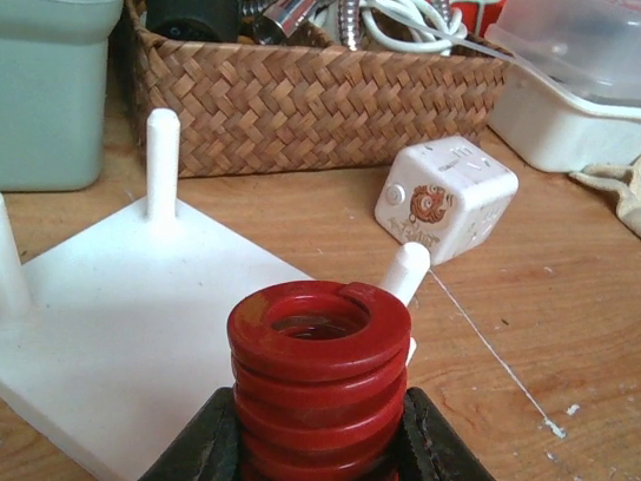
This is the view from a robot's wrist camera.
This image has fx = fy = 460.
At what distance from the camera does the point at (68, 250) appear? (in inches) Digits only.
=> 8
please estimate depth for the table at (594, 337)
(in inches) Digits only.
=> 11
From the point at (68, 250), how far is the large spring at (321, 367)? (in inches) Digits only.
=> 7
How far is the white peg plate at (145, 302) from me, looking through this camera? (in inches) Digits only.
=> 8
What depth does the camera see the point at (39, 304) at? (in inches) Digits only.
=> 7
Now determine: the large spring at (321, 367) or the point at (464, 2), which is farther from the camera?
=> point at (464, 2)
What's the 3D distance the table at (594, 337) to the point at (39, 304)? (in inches) Digits only.
=> 11
The point at (173, 393) — depth? (in inches) Digits only.
=> 7
